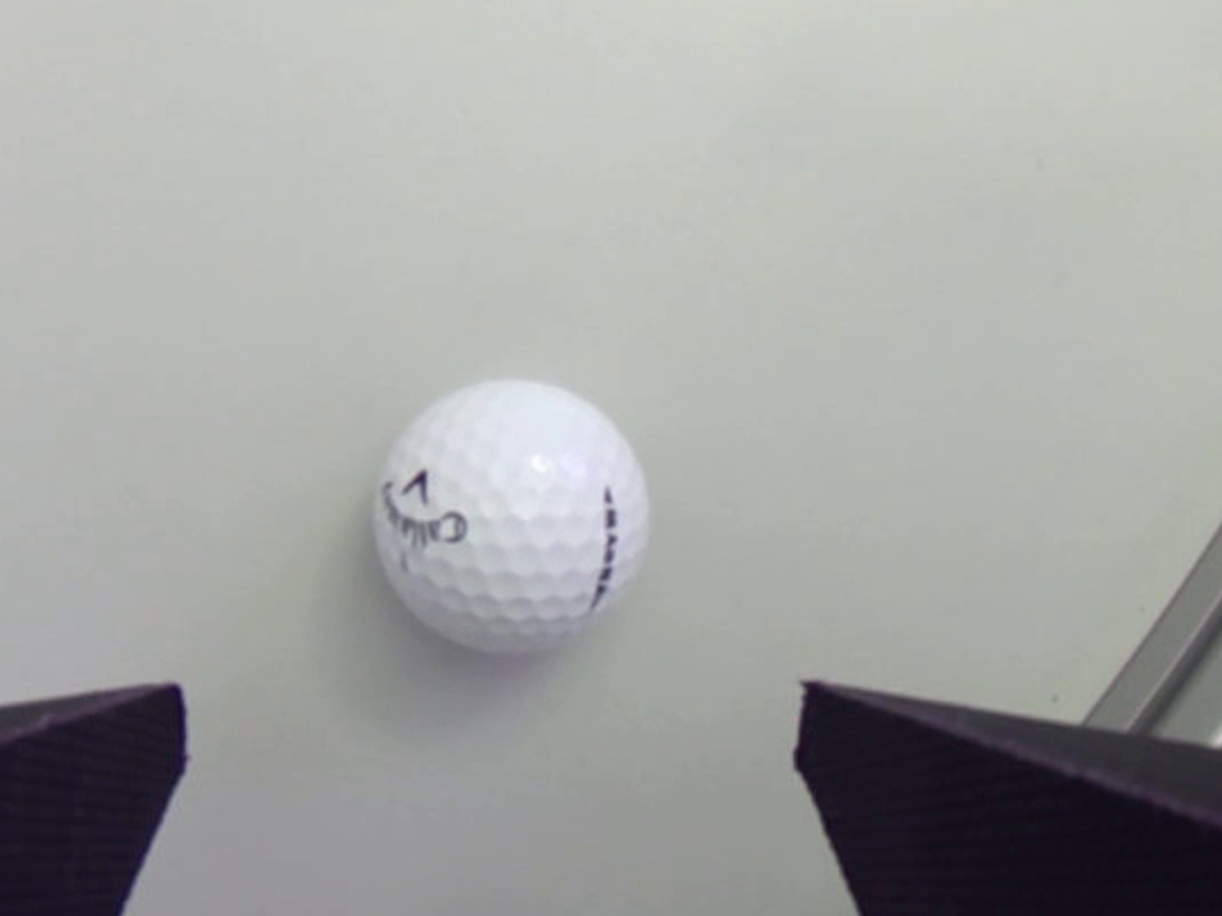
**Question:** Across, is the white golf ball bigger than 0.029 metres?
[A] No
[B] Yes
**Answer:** [B]

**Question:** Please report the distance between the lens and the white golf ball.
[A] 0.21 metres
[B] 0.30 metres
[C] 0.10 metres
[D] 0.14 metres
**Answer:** [D]

